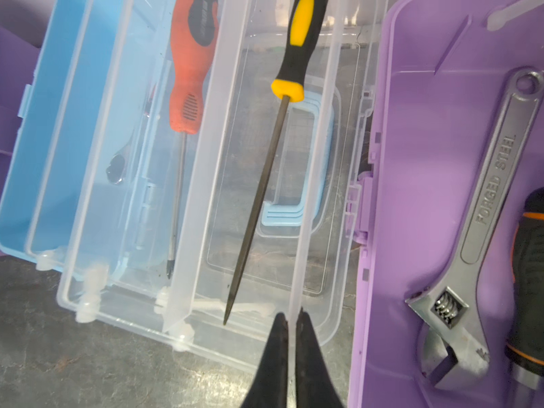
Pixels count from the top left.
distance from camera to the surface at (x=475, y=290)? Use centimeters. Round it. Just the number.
17

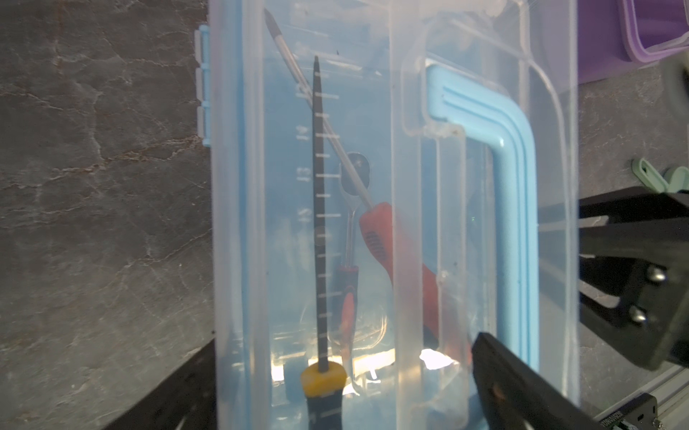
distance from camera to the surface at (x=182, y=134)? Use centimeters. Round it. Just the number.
16

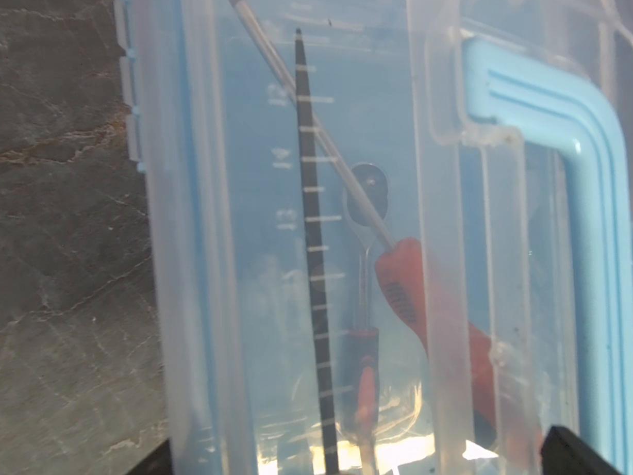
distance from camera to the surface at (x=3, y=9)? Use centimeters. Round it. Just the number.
17

